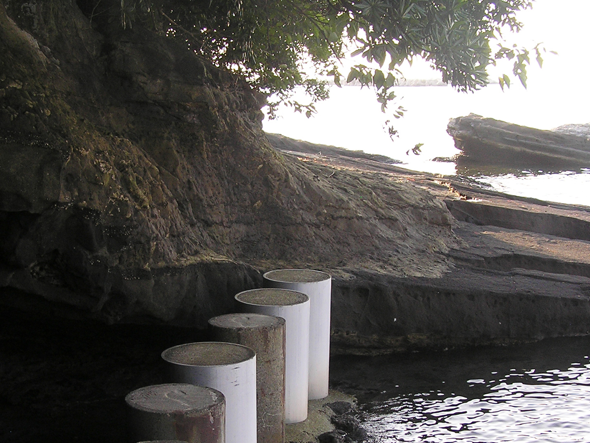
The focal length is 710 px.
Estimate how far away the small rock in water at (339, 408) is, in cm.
853.9
